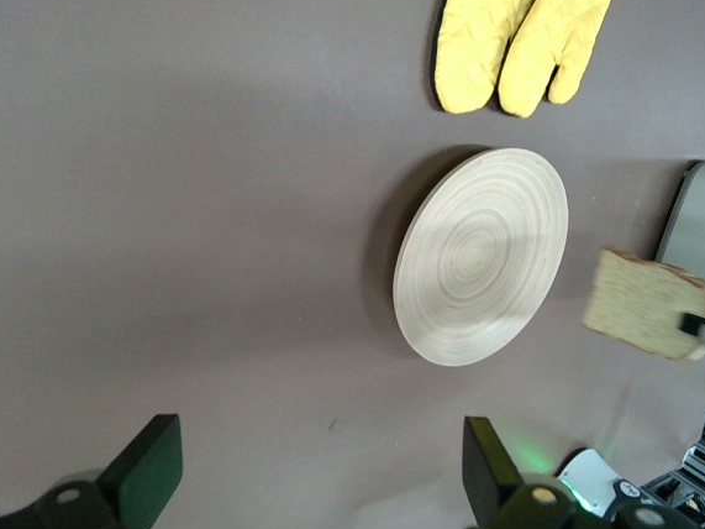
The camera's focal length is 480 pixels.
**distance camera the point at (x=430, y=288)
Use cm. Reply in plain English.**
The z-distance from the camera to the point at (x=430, y=288) is 60.6 cm.

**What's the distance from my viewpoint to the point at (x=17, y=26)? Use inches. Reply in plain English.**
The z-distance from the camera to the point at (x=17, y=26) is 13.3 in.

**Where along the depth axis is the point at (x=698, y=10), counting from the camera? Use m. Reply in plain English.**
The point at (x=698, y=10) has a depth from the camera of 0.733 m.

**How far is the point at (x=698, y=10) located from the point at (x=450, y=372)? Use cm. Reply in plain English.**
Going straight from the point at (x=698, y=10) to the point at (x=450, y=372) covers 67.6 cm.

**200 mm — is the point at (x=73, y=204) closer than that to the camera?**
no

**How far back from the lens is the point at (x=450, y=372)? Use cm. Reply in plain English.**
The depth of the point at (x=450, y=372) is 73.0 cm.

